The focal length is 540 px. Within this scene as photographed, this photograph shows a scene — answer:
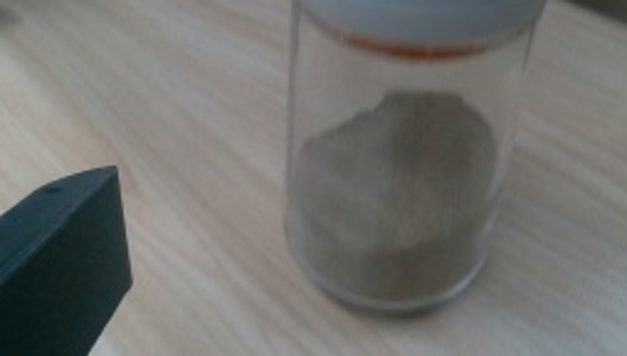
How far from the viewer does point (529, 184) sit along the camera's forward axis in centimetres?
22.9

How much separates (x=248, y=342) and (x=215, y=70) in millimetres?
147

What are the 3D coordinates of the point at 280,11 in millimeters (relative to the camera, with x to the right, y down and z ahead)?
(-19, -99, 313)

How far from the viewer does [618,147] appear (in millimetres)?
243

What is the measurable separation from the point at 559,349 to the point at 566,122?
0.116 meters

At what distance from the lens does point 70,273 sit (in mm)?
76

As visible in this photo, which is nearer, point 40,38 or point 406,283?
point 406,283

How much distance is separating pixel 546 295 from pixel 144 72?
215mm

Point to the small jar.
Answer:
(401, 97)

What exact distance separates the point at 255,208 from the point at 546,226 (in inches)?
4.68

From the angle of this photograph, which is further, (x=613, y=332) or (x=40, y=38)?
(x=40, y=38)

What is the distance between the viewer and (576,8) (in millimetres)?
314

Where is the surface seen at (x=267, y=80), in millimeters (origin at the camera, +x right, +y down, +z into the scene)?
(-23, -50, 274)

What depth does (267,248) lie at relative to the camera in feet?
0.692

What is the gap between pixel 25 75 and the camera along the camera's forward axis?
0.277m

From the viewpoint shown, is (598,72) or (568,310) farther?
(598,72)

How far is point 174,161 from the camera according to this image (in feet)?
0.786

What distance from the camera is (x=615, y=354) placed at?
0.182 m
